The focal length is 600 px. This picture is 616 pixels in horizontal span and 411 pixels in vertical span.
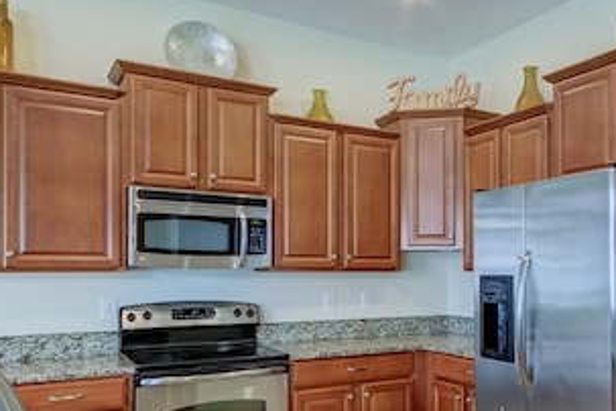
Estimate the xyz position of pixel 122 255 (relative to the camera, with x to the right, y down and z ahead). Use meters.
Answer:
(-0.91, 0.27, 3.36)

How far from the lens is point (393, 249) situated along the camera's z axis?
13.0ft

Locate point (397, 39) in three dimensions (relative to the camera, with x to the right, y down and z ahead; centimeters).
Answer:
(66, -119, 438)

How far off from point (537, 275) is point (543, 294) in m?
0.09

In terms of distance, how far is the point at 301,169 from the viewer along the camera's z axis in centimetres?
378

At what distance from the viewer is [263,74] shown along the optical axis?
4156mm

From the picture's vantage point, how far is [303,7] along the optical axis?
3.98 metres

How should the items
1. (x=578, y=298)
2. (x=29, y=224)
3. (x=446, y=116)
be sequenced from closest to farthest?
(x=578, y=298) < (x=29, y=224) < (x=446, y=116)

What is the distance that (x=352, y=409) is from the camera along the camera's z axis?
3499mm

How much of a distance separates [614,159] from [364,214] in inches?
67.1

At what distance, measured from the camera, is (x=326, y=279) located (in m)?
4.14

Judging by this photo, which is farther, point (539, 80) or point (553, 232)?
point (539, 80)

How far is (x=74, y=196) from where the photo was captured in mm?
3309

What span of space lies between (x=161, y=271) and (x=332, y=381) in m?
1.18

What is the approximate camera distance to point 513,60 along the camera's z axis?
402 centimetres

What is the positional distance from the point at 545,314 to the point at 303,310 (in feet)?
6.23

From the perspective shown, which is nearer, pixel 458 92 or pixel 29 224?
pixel 29 224

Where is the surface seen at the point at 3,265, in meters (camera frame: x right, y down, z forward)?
(-1.37, 0.30, 3.19)

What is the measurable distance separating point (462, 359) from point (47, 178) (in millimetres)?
2321

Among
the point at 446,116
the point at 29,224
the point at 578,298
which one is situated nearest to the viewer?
the point at 578,298

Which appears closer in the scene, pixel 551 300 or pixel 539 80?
pixel 551 300

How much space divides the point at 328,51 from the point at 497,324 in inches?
92.3

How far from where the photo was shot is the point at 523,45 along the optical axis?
12.9ft
